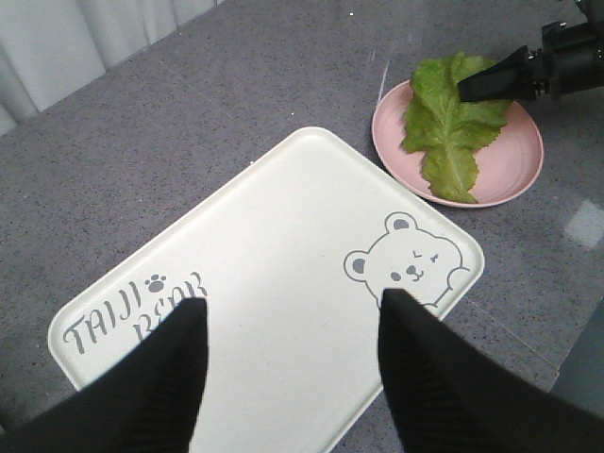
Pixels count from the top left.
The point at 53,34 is 9.1cm above the tabletop.
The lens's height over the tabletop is 45.0cm.
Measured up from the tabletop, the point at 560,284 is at 0.0cm.
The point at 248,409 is 0.0cm above the tabletop.
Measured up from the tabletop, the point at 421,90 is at 5.3cm.
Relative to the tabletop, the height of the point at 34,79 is 4.6cm.
